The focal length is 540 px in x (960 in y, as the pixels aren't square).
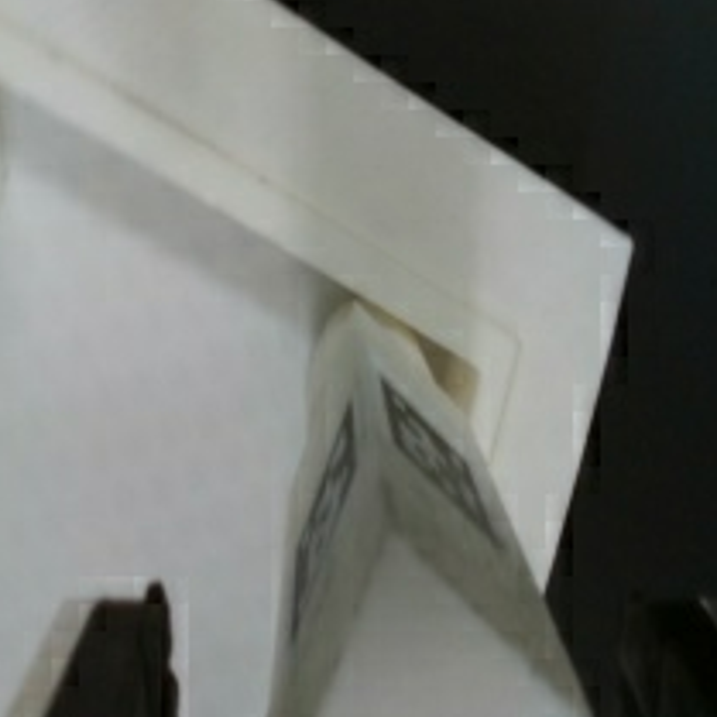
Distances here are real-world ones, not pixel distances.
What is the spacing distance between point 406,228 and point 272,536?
0.069m

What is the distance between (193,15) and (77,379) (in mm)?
71

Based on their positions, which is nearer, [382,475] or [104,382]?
[382,475]

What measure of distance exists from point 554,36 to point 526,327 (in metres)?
0.049

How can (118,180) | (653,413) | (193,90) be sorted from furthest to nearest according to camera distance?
(653,413), (118,180), (193,90)

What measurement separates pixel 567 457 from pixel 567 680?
6.7cm

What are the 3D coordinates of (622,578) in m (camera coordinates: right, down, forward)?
(0.083, 0.039, 0.171)

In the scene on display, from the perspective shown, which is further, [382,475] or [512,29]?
[512,29]

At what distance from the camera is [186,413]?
15.2cm

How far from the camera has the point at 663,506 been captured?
0.168 meters

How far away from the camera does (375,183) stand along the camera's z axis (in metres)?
0.120

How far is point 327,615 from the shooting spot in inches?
2.86

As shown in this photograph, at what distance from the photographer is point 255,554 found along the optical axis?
0.160 metres

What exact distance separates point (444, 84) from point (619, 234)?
0.160ft

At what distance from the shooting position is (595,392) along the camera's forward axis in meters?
0.130

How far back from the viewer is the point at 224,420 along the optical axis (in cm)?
15.3

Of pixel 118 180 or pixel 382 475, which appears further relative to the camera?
pixel 118 180

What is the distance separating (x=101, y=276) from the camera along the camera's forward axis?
145mm

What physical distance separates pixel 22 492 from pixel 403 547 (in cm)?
13.5

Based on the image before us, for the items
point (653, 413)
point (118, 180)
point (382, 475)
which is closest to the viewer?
point (382, 475)

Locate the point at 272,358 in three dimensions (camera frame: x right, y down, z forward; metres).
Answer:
(-0.024, 0.000, 0.151)

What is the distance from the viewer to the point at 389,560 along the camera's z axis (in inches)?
2.47

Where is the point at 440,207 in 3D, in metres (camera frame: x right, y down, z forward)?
(0.019, -0.019, 0.122)
